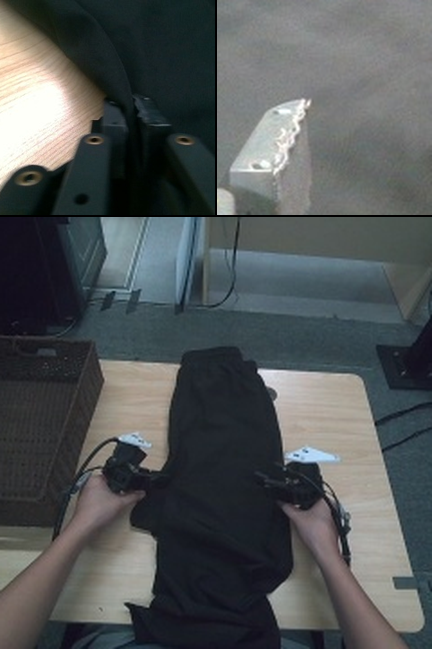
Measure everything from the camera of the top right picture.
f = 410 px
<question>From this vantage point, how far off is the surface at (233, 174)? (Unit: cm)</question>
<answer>about 7.2 cm</answer>
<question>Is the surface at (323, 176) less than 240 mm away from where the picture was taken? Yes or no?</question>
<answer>yes</answer>
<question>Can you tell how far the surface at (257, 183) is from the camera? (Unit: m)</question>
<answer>about 0.071 m</answer>
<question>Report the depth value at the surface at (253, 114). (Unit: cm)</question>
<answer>about 18.3 cm</answer>
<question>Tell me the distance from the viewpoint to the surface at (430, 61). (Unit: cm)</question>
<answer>about 17.6 cm</answer>
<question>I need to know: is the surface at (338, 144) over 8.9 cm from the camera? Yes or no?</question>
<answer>yes</answer>
